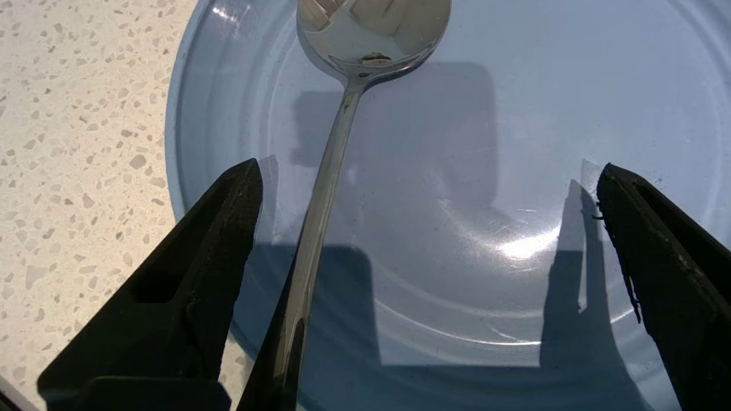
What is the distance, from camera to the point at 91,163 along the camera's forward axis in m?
0.148

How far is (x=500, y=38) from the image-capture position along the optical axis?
0.464 ft

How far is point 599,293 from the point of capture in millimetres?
123

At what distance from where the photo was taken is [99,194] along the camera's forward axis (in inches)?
5.72

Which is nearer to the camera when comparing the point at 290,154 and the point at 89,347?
the point at 89,347

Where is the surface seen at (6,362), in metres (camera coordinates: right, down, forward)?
(-0.107, 0.047, 0.135)

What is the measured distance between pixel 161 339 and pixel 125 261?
0.085 meters

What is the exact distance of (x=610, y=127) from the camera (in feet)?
0.437

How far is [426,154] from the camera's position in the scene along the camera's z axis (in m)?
0.136

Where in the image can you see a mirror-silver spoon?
[335,127]

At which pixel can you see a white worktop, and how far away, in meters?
[50,121], 0.153 meters

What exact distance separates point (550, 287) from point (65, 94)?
0.175 meters

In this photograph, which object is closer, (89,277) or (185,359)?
(185,359)

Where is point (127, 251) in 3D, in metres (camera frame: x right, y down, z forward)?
(-0.075, 0.015, 0.140)

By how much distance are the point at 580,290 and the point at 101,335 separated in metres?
0.118

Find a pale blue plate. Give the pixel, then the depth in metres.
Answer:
(561, 121), 0.135 metres

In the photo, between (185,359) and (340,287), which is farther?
(340,287)

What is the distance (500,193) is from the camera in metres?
0.133

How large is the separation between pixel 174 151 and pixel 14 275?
0.068 meters

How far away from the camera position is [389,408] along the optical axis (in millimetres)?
118
